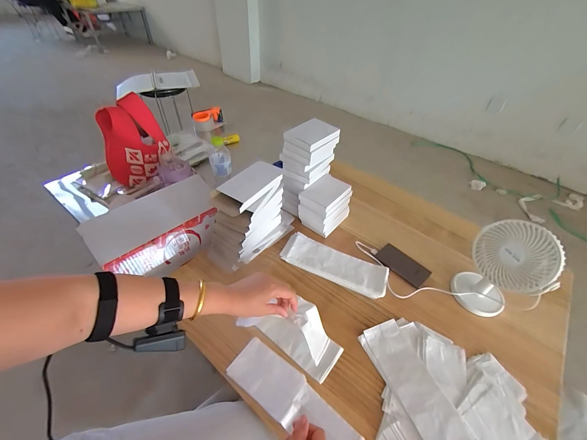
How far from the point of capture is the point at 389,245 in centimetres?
74.2

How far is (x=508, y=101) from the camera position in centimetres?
180.2

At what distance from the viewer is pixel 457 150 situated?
2139 millimetres

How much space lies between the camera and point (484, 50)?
177.5 cm

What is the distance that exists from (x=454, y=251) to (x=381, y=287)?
0.262 metres

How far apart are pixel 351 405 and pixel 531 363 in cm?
38.5

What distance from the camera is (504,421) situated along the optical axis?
46.9 cm

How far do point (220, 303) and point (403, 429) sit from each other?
376 mm

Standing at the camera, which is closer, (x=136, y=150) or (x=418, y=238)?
(x=418, y=238)

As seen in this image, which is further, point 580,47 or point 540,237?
point 580,47

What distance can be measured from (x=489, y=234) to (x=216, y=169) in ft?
2.379

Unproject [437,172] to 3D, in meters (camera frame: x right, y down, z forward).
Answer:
(0.990, -0.327, 1.860)

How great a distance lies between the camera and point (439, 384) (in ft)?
1.643

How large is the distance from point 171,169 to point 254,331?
52.0 cm

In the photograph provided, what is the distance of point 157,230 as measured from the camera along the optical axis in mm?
759

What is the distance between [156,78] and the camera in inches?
76.96

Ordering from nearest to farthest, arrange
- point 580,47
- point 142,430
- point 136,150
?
point 142,430 → point 136,150 → point 580,47

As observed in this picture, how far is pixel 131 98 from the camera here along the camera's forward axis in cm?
89.1

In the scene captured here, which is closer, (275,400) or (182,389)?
(275,400)

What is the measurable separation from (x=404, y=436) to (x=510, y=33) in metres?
2.252

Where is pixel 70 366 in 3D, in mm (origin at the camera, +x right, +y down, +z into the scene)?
(-784, 516, 950)

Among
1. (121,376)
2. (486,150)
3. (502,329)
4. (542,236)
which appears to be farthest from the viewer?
(486,150)

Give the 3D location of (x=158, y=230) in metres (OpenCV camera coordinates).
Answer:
(-0.380, 0.028, 0.760)
